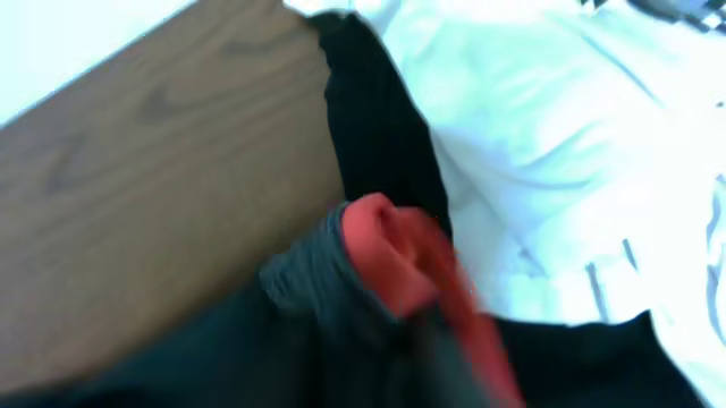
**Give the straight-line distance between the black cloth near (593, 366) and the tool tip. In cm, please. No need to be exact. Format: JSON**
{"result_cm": 11}

